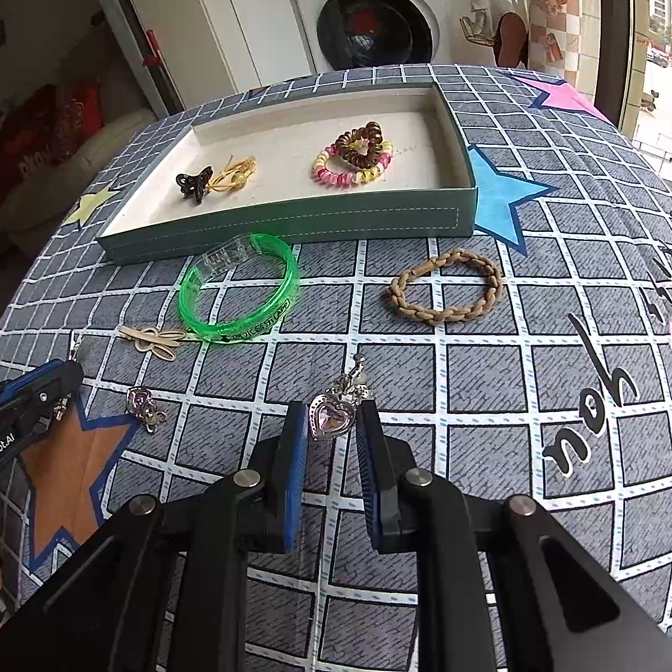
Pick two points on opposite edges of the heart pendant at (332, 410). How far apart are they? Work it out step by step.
Physical span ≈ 1.8 cm
Edge pixels: (332, 395), (332, 438)
Span in pixels = 438 - 395 = 43 px
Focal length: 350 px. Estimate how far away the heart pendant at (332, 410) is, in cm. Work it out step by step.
Distance = focal length * physical span / span in pixels = 350 * 1.8 / 43 = 14.7 cm
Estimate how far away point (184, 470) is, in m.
0.150
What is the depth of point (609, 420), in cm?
11.6
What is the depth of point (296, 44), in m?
1.097
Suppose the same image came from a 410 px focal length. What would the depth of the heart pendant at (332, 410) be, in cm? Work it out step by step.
Distance = focal length * physical span / span in pixels = 410 * 1.8 / 43 = 17.2 cm
